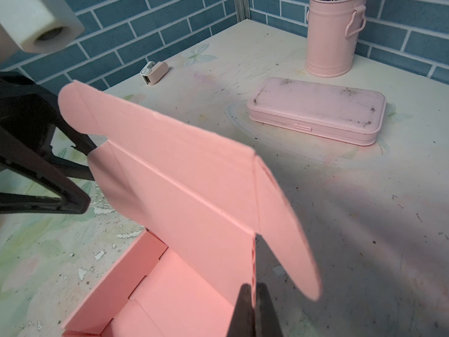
For the pencil case seen at (339, 113) to get to the pink paper box seen at (159, 319), it must be dragged across the image to the left.
The pink paper box seen at (159, 319) is the target; the vertical direction the pencil case seen at (339, 113) needs to travel in the image is down.
